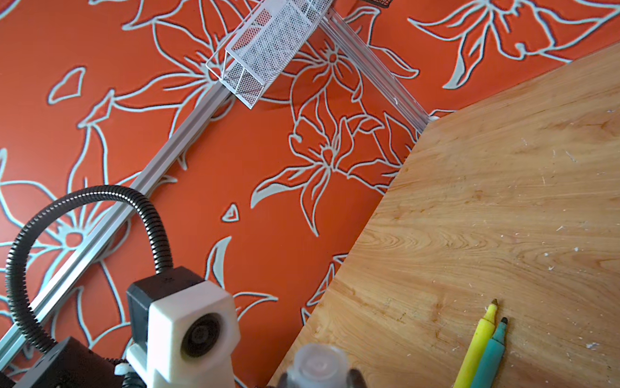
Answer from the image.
distance from the yellow pen at pixel (470,362) to point (217,268) is roughly 506 millimetres
Looking through the camera, the yellow pen at pixel (470,362) is about 296 millimetres away.
Measured from the camera, point (217,268) is 660 millimetres away.
In camera coordinates, point (184,296) has a depth of 141 millimetres.
Looking through the camera, point (395,387) is about 365 millimetres away.
As the crow flies, point (553,180) to point (184,296) is 423 millimetres.
Going straight from point (395,387) to point (197,269) covers 443 millimetres.
